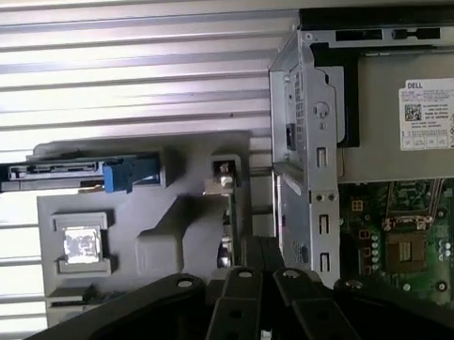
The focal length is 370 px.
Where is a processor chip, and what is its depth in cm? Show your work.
Location: (81, 240)
Edge pixels: (64, 245), (101, 245)
Size in the image = 101 - 64 = 37 px
Physical size: about 3.6 cm
Depth = focal length * physical size / size in the image = 370 * 3.6 / 37 = 36.0 cm
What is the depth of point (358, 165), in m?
0.22
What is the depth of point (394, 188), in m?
0.37
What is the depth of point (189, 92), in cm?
37.5
